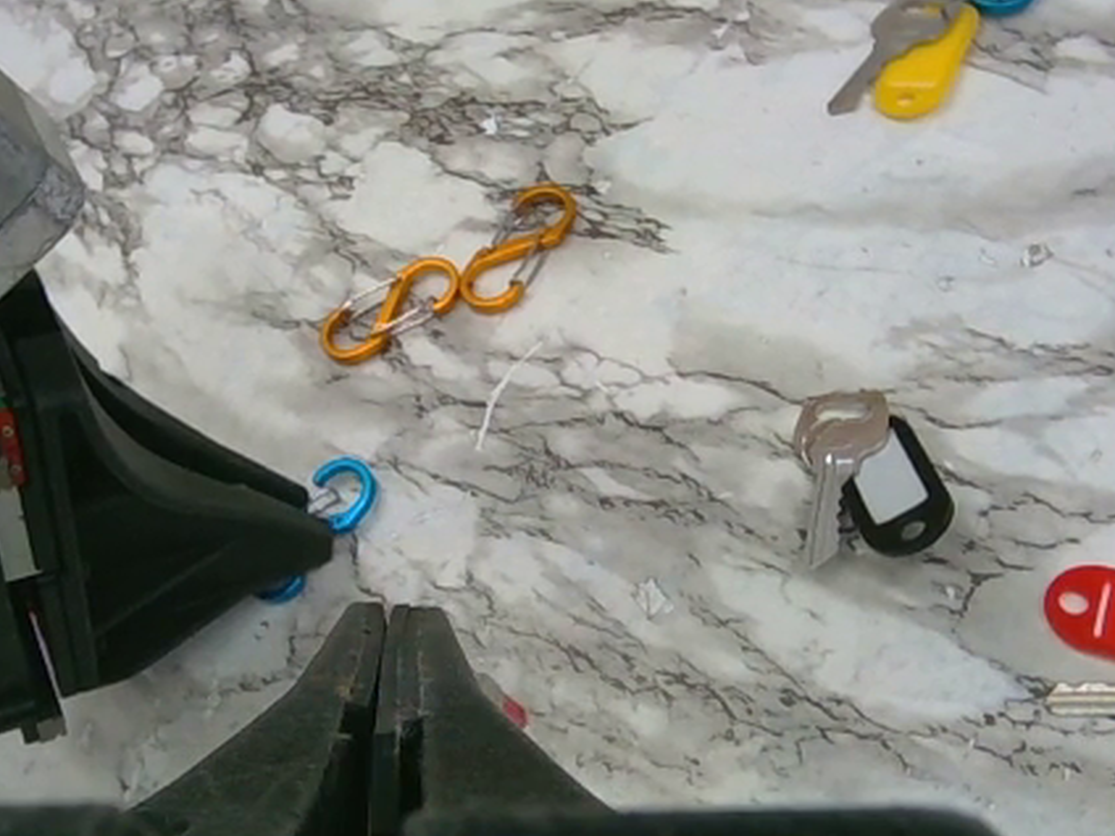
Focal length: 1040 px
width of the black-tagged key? It measures about 2.3 cm.
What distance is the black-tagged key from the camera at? 25.2 cm, roughly.
